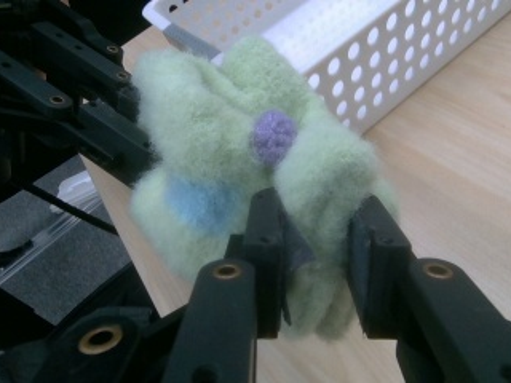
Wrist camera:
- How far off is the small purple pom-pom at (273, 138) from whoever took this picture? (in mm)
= 94
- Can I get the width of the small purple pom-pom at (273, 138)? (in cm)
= 1.1
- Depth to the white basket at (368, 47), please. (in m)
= 0.192
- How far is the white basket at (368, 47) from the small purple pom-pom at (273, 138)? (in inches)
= 5.0
